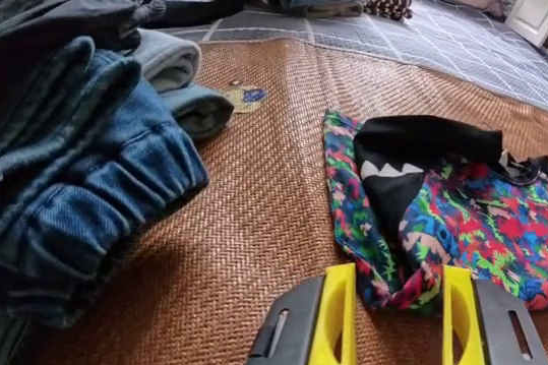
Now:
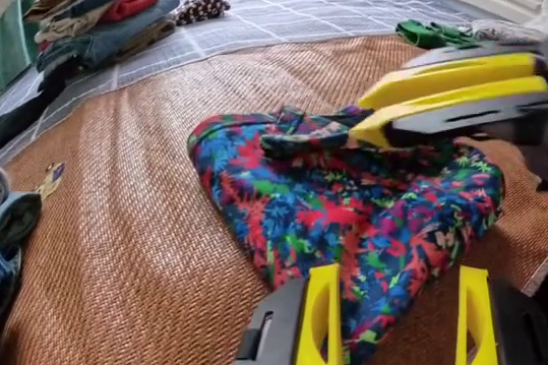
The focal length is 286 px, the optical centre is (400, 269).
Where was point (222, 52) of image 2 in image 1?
[418, 64]
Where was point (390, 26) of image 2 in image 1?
[547, 102]
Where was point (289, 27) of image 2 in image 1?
[466, 66]
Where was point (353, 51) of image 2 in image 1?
[526, 118]
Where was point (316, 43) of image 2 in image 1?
[496, 95]
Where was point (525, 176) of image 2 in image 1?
out of view
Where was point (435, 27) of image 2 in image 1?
out of view
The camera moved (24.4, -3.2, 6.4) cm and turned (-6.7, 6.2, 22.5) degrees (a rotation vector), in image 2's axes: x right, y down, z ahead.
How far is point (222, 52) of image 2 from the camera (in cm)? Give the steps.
In image 1: (418, 64)
Lens distortion: too large to triangulate
Depth by eye ≈ 60.8 cm
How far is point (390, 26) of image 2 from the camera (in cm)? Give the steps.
In image 1: (547, 102)
Lens distortion: too large to triangulate
Depth by eye ≈ 103.6 cm
